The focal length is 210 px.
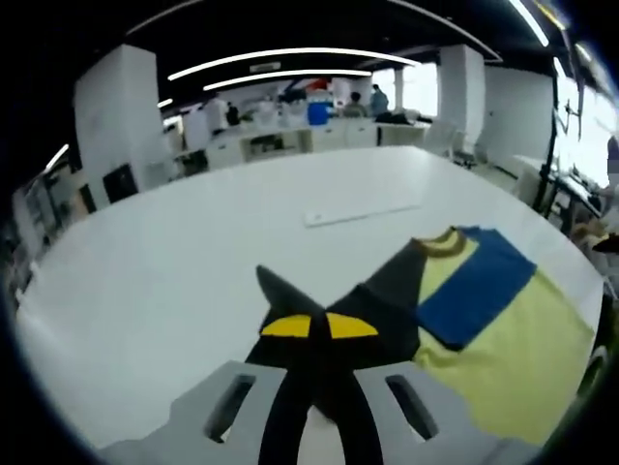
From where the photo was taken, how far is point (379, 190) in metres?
0.526

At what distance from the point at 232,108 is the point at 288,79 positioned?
1.847 m

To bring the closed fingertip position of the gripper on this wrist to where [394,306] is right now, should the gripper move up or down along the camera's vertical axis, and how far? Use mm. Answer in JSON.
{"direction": "down", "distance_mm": 47}

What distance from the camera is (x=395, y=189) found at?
528 mm

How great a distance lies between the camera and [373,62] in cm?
454.4

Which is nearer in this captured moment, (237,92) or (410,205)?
(410,205)

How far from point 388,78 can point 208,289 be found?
656.7cm

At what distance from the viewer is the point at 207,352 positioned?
189 millimetres

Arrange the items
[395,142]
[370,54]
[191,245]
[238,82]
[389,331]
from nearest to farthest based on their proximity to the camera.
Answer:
[389,331] < [191,245] < [395,142] < [370,54] < [238,82]

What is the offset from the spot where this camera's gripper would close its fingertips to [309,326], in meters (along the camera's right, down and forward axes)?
(-0.001, -0.002, -0.031)

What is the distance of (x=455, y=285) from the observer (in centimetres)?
23.9

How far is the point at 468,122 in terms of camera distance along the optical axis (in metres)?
2.833

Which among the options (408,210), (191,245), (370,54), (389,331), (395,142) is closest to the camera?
(389,331)

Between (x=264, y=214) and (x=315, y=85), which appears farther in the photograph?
(x=315, y=85)

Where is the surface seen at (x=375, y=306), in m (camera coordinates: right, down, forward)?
(0.072, 0.097, 0.235)

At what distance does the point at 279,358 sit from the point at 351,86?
6.498m

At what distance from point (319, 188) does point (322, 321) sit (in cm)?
48.2

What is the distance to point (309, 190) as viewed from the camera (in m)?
0.552

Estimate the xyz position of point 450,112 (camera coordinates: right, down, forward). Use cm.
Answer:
(292.7, -252.7, 329.7)

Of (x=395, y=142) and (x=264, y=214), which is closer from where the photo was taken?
(x=264, y=214)

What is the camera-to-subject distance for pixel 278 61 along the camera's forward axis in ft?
14.362

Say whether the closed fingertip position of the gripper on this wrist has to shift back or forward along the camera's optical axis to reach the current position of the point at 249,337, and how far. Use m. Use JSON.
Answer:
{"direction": "forward", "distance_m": 0.087}

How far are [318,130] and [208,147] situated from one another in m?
1.180

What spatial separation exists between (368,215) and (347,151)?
582mm

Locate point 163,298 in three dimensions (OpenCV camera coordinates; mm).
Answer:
(-252, 116, 254)

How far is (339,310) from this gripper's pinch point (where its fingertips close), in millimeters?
128

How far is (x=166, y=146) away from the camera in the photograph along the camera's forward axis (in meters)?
1.647
